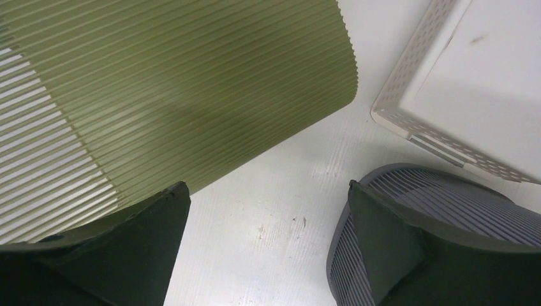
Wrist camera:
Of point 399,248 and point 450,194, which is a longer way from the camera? Looks like point 450,194.
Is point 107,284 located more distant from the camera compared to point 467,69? no
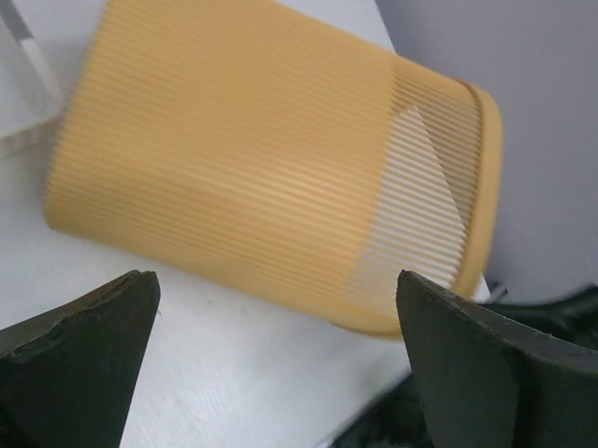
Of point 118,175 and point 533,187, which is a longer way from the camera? Looks like point 533,187.
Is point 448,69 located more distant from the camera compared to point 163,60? yes
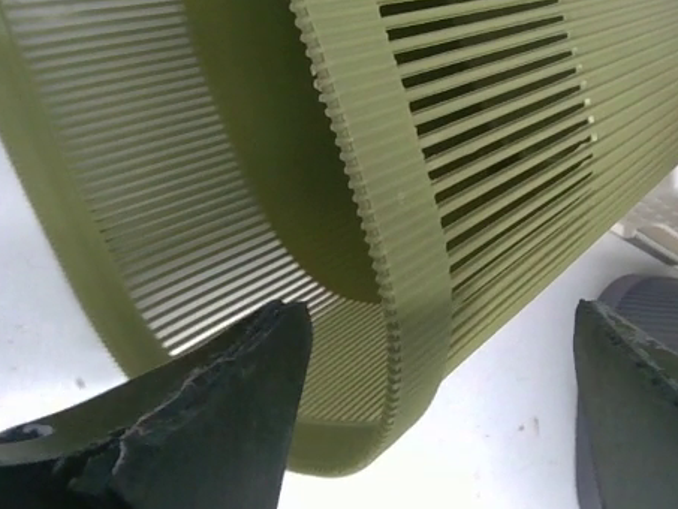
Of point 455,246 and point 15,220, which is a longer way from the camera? Looks like point 15,220.
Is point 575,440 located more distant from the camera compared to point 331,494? yes
